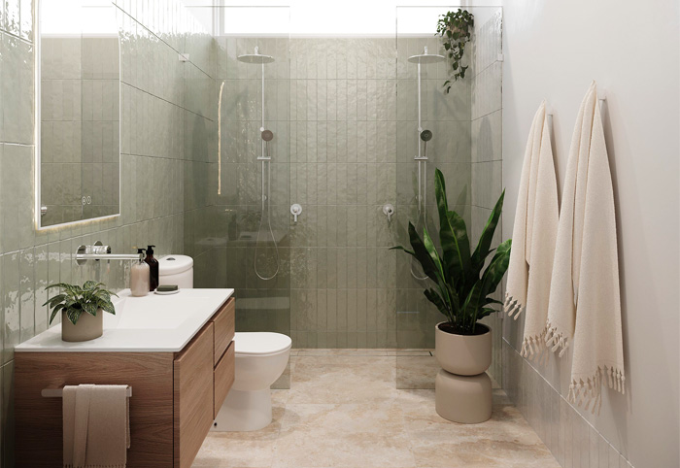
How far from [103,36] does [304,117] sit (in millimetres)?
2135

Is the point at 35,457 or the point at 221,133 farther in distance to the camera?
the point at 221,133

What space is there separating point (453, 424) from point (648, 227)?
1.63m

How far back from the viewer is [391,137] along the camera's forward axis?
4.40m

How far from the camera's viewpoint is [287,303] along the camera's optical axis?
3545 millimetres

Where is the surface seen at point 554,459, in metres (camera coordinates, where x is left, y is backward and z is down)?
(-1.00, -2.68, 1.05)

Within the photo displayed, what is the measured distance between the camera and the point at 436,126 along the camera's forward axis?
140 inches

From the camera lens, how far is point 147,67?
2900 mm

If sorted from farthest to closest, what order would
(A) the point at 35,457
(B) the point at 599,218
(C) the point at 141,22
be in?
(C) the point at 141,22
(B) the point at 599,218
(A) the point at 35,457

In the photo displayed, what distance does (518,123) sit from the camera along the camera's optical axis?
3.25 meters

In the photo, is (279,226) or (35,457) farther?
(279,226)

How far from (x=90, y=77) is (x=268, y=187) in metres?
1.36

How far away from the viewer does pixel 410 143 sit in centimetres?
358

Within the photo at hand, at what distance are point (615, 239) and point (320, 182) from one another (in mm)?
2637

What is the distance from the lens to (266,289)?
352cm

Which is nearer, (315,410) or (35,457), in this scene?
(35,457)

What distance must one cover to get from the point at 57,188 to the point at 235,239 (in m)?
1.51

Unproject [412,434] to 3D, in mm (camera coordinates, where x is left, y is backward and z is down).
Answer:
(-371, -2949, 1028)

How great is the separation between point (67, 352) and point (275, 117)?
2.07 metres

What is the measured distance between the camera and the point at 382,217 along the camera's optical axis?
439 cm

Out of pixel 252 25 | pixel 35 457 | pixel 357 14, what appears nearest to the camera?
pixel 35 457

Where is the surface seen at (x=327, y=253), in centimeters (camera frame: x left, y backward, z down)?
(9, -442, 15)

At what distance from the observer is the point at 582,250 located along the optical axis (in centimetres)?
209
